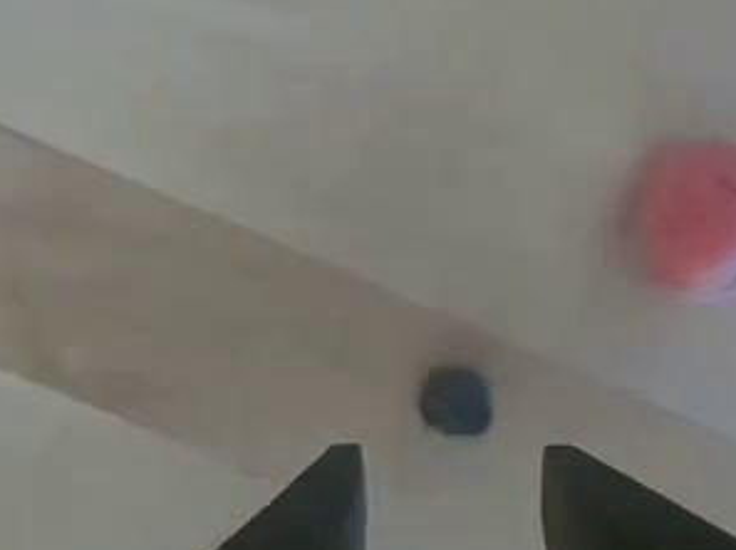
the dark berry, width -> 15 mm, roughly.
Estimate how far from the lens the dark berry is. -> I'd estimate 170 mm.
